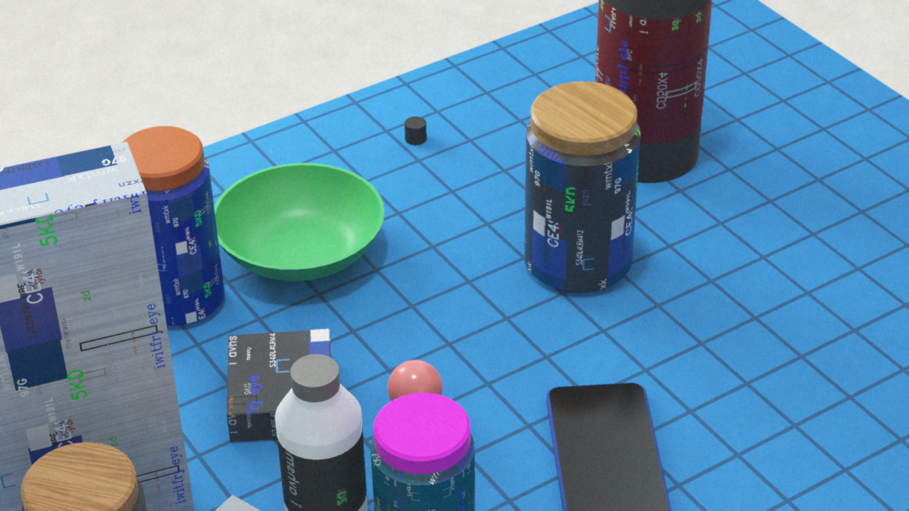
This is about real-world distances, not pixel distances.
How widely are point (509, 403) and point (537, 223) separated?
0.144 metres

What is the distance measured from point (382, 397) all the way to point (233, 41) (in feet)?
6.539

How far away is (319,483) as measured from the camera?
1.155 m

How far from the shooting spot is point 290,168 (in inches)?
56.88

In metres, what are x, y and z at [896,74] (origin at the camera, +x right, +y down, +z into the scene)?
(0.748, -0.307, 3.091)

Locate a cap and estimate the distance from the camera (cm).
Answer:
(415,130), 151.6 cm

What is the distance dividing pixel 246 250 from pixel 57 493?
414 mm

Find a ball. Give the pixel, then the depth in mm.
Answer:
[414,380], 1252 mm

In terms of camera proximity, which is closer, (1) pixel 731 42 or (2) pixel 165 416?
(2) pixel 165 416

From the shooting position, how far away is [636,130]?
4.338ft

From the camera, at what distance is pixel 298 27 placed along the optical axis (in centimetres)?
323.1

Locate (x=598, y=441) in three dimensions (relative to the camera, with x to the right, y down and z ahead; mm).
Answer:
(98, 127, 1243)

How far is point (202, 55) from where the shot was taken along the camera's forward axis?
3.166 m

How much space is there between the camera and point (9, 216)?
39.93 inches

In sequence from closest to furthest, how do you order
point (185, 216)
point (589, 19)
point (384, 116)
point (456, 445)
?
point (456, 445) → point (185, 216) → point (384, 116) → point (589, 19)

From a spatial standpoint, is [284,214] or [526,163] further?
[284,214]

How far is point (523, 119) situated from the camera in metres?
1.553

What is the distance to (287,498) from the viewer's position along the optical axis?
3.877 ft

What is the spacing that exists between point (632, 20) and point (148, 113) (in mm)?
1762
